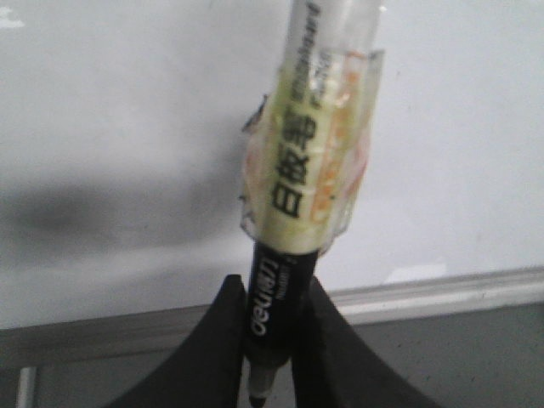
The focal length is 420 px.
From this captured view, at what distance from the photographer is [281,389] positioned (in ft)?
0.476

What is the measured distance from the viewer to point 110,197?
152mm

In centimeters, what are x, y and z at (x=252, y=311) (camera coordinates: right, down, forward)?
(-0.5, 2.9, 9.8)

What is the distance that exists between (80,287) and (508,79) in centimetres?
17.9

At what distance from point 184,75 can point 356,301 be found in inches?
4.81

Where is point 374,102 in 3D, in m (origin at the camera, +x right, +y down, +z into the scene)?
(0.030, -0.025, 0.123)

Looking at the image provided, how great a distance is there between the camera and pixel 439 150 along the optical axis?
0.158 m

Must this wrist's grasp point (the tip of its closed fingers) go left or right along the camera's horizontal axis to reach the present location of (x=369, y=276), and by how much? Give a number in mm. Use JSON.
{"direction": "right", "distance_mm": 43}

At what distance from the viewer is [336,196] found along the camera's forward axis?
84 mm

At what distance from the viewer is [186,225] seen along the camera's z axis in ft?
0.529

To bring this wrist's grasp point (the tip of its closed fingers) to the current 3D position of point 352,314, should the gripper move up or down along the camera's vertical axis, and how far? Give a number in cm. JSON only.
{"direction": "down", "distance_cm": 2.5}

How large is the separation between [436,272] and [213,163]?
0.112m

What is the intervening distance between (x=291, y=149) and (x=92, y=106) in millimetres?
87

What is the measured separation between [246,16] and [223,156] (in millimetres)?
47

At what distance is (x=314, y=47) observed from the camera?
0.071 metres

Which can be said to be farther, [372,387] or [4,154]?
[4,154]

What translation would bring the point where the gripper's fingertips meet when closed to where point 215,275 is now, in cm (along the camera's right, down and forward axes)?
(-2.3, 0.4, 5.9)

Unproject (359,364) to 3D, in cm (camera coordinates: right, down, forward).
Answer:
(1.5, 3.1, 7.4)

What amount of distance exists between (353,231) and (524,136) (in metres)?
0.073

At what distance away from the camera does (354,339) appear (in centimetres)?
8.3

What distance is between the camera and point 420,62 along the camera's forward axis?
0.460 ft

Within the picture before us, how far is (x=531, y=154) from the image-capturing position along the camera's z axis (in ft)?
0.537

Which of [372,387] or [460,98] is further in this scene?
[460,98]

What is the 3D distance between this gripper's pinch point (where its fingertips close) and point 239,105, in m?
0.066

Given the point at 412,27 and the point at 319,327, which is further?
the point at 412,27

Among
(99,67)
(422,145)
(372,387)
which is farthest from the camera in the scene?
(422,145)

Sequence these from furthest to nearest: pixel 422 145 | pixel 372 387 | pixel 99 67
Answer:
1. pixel 422 145
2. pixel 99 67
3. pixel 372 387
